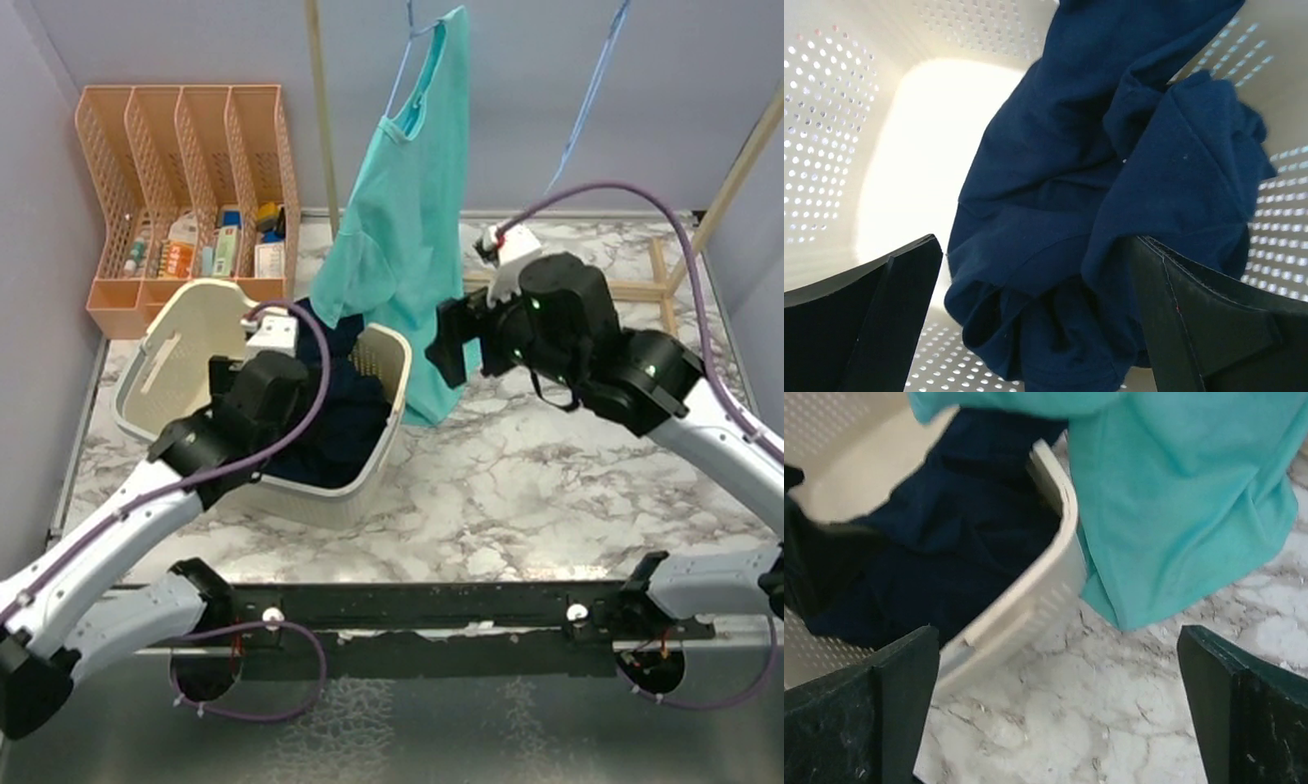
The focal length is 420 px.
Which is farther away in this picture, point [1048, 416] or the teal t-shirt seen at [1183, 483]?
the teal t-shirt seen at [1183, 483]

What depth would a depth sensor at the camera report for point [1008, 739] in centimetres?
about 45.0 centimeters

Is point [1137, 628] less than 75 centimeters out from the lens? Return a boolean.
true

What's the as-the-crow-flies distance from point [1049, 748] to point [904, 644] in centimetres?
about 35.1 centimeters

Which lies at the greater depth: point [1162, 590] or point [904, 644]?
point [1162, 590]

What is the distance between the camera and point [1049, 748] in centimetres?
about 43.9 centimeters

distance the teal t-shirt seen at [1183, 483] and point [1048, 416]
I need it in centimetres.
about 19.8 centimeters

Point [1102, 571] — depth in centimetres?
about 43.9 centimeters

